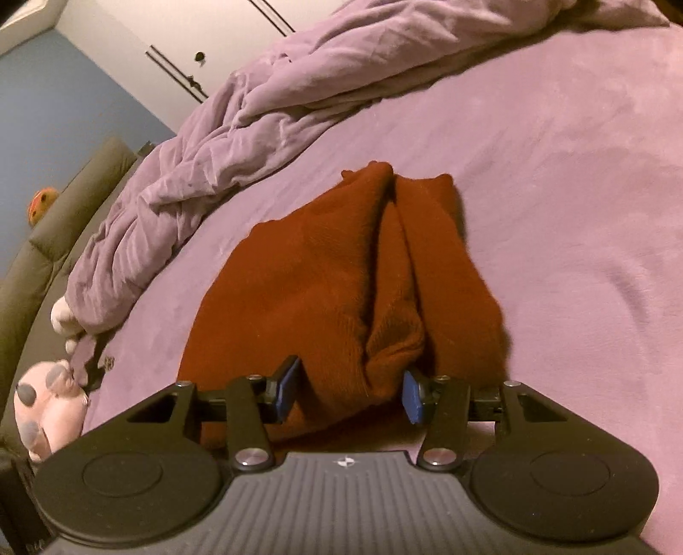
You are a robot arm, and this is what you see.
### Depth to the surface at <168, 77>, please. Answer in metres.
1.683 metres or so.

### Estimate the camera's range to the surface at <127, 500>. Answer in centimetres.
It's roughly 3.5 centimetres from the lens.

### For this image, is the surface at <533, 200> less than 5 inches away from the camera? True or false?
false

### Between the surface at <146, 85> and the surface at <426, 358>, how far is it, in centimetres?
Close to 270.9 centimetres.

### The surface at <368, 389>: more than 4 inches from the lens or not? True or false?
true

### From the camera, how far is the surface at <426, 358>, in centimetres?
The camera is 13.3 centimetres from the surface at <426, 358>.

